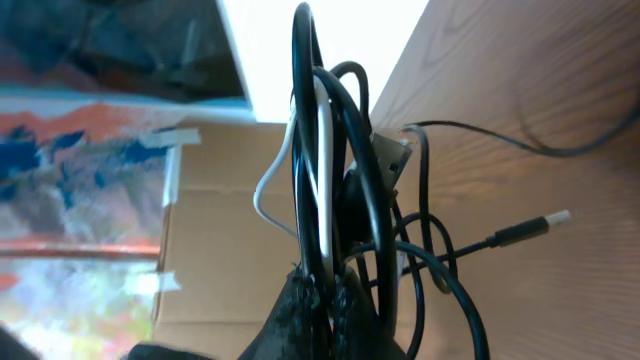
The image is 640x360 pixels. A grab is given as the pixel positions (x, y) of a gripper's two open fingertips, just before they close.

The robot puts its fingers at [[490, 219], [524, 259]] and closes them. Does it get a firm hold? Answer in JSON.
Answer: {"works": false, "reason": "slips"}

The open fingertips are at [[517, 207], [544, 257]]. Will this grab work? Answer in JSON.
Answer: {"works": true}

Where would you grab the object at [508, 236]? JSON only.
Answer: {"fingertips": [[501, 220], [508, 258]]}

